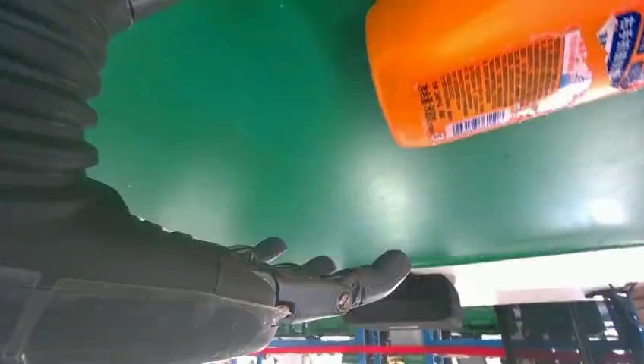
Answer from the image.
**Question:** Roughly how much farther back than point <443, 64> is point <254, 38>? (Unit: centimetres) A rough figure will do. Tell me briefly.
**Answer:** Roughly 5 centimetres.

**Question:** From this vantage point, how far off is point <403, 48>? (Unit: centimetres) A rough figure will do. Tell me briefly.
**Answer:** Maybe 15 centimetres.

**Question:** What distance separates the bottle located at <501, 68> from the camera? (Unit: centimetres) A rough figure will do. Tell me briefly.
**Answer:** Looks like 14 centimetres.

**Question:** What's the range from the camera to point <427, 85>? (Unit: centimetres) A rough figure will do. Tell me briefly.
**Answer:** Depth: 15 centimetres.

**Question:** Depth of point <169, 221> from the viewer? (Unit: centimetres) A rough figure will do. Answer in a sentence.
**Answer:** It's 47 centimetres away.

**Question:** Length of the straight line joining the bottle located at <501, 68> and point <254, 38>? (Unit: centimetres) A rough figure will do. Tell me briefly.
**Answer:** Somewhere around 13 centimetres.

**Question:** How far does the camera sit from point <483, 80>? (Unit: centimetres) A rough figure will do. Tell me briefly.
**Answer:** 15 centimetres or so.

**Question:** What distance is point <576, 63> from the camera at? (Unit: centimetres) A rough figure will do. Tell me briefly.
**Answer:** 14 centimetres from the camera.

